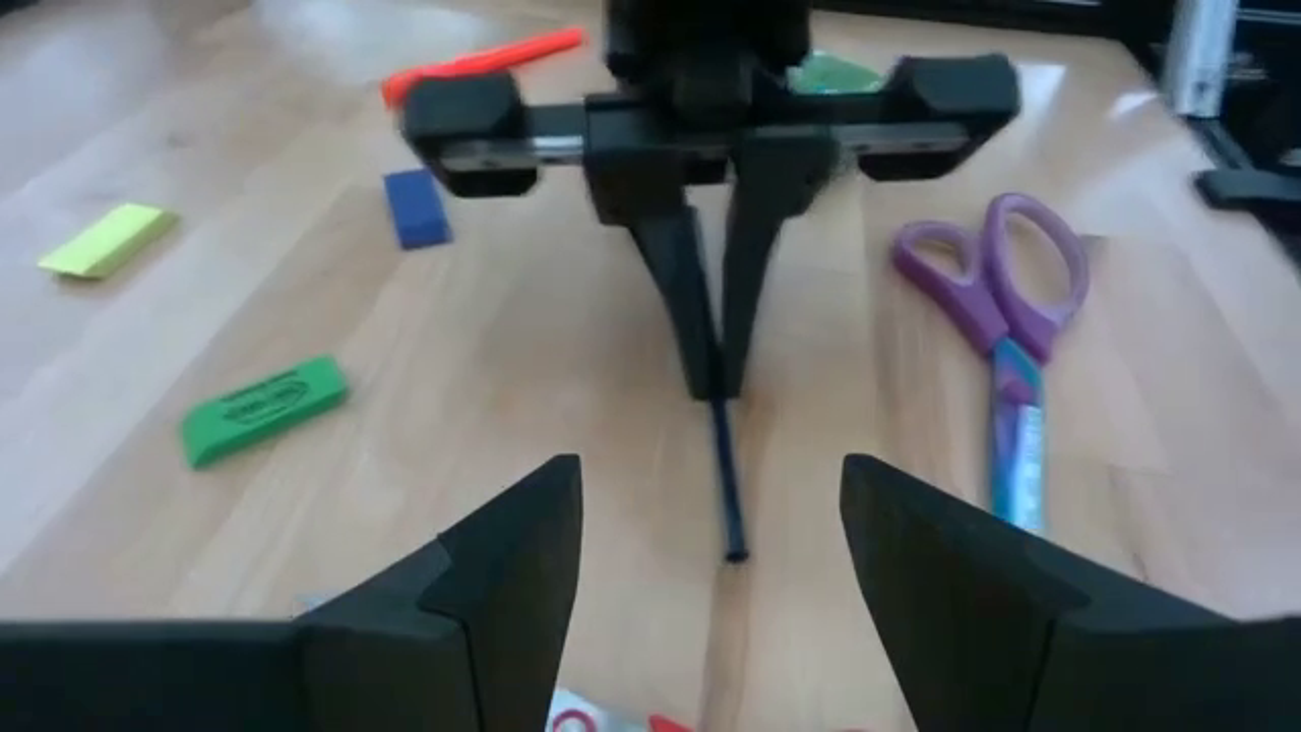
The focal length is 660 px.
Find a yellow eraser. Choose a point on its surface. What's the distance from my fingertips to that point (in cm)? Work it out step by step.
Where the fingertips would meet: at (716, 486), depth ≈ 11.0 cm
Yellow eraser: at (102, 236), depth ≈ 26.1 cm
Forward = object depth - fingertip depth = 26.1 - 11.0 = 15.1 cm
Right of the fingertips ≈ -23.1 cm
Down from the fingertips ≈ -7.3 cm
Straight-line distance = √(forward² + right² + down²) = √(15.1² + (-23.1)² + (-7.3)²) = 28.5 cm
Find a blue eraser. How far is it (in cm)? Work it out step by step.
Location: (417, 210)
Opposite edges: (390, 215), (442, 202)
Size in the image = √((442 - 390)² + (215 - 202)²) = 54 px
Real size ≈ 2.2 cm
Depth = focal length × real size / size in the image = 660 × 2.2 / 54 = 26.9 cm
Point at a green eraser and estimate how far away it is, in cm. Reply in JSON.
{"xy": [267, 409], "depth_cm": 20.5}
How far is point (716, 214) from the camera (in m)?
0.293
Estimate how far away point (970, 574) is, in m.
0.070
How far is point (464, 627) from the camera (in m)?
0.059
